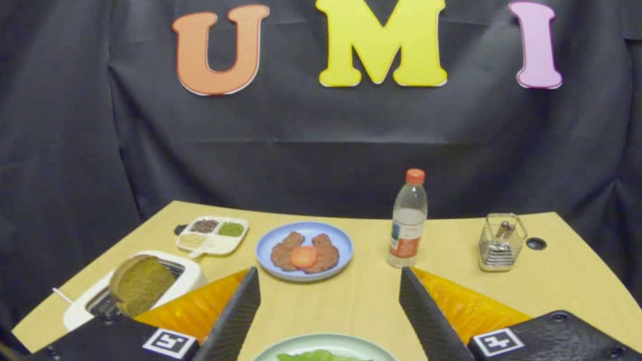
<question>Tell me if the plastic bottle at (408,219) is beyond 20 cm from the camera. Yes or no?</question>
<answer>Yes</answer>
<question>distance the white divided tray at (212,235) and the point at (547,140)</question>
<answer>~102.7 cm</answer>
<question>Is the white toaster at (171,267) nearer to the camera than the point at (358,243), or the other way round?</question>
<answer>The white toaster at (171,267)</answer>
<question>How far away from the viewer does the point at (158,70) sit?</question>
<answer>~77.9 cm</answer>
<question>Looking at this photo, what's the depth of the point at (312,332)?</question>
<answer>~42.0 cm</answer>
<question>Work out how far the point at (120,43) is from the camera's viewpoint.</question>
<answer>~71.1 cm</answer>
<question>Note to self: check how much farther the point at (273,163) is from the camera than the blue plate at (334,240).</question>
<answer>~23.3 cm</answer>
